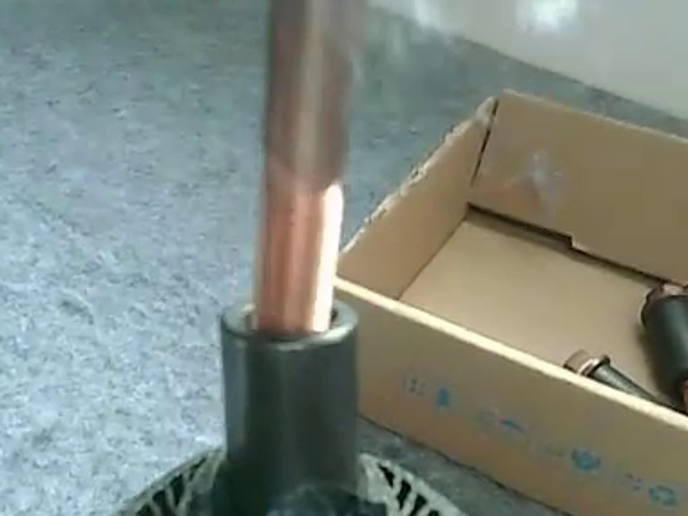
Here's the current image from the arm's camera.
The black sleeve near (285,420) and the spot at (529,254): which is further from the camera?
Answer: The spot at (529,254), by depth.
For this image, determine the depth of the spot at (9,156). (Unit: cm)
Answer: The camera is 39.6 cm from the spot at (9,156).
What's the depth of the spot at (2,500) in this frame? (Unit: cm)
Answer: I'd estimate 23.9 cm.
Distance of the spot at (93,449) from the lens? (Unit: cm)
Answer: It's about 25.6 cm away.
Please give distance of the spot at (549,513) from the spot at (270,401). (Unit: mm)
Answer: About 172 mm apart.
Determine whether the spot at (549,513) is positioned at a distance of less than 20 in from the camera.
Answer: yes
